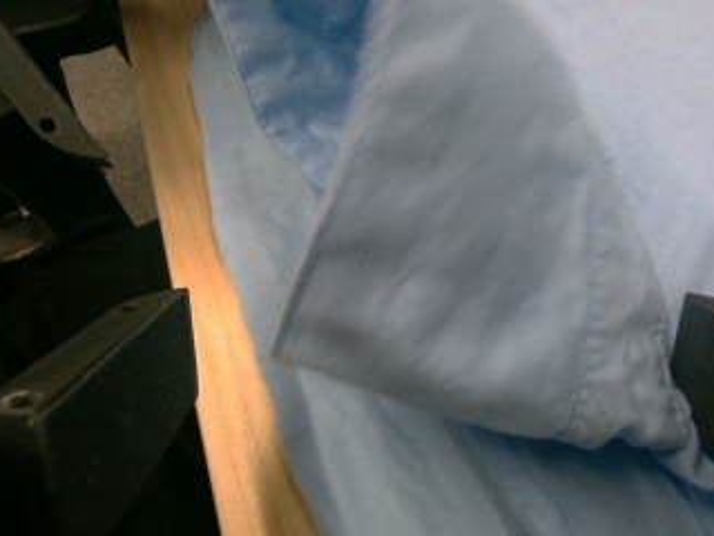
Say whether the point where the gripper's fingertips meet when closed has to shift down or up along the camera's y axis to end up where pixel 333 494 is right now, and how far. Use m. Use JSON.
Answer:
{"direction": "down", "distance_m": 0.039}

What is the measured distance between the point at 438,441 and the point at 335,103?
0.331 feet

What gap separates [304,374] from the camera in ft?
0.34

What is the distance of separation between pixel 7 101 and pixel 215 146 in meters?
0.06

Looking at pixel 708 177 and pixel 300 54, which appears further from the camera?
pixel 300 54

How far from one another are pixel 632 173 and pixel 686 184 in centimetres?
1.1

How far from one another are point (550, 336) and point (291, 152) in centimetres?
9.4

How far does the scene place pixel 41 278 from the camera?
29.9cm

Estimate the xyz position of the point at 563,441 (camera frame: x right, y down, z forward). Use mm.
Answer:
(36, 30, 82)

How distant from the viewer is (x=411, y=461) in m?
0.09

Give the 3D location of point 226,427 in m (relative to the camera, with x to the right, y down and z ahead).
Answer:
(-0.031, 0.038, 0.117)

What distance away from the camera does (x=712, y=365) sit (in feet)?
0.24

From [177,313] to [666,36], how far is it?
15.1cm

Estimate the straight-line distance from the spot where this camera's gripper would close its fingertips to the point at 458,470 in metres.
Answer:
0.04

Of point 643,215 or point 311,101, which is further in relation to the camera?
point 311,101

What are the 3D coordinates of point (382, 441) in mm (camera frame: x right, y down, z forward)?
(5, 34, 95)

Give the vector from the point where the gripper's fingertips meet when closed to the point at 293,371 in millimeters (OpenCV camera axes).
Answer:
(-28, 16, -6)

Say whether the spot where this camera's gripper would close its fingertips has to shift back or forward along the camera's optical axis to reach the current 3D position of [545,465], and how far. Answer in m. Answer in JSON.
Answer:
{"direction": "back", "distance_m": 0.026}

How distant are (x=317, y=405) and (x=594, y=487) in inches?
2.12

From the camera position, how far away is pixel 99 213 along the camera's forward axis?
0.40m

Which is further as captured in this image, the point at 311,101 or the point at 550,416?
the point at 311,101

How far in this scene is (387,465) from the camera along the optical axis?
0.09 m

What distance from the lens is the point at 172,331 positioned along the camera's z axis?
0.08 metres

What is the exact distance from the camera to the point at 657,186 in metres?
0.10

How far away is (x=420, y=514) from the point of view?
89mm
